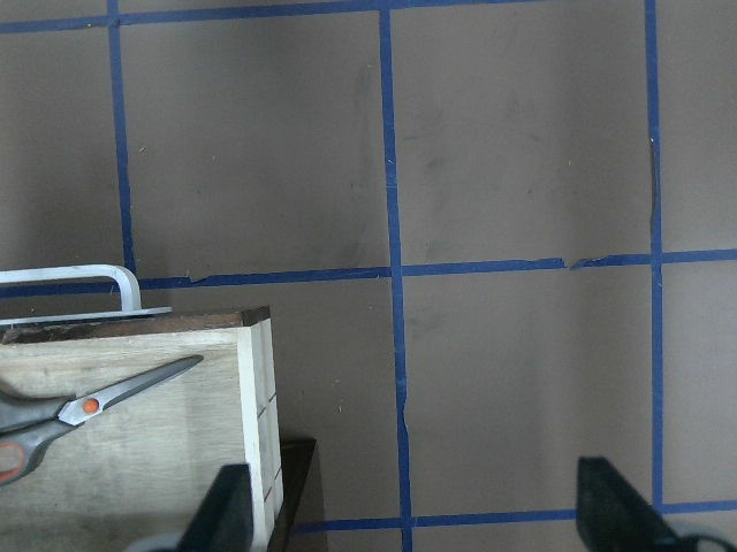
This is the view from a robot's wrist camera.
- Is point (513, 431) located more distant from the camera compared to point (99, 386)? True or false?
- true
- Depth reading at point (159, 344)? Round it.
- roughly 0.37 meters
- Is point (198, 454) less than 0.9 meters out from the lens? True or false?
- true
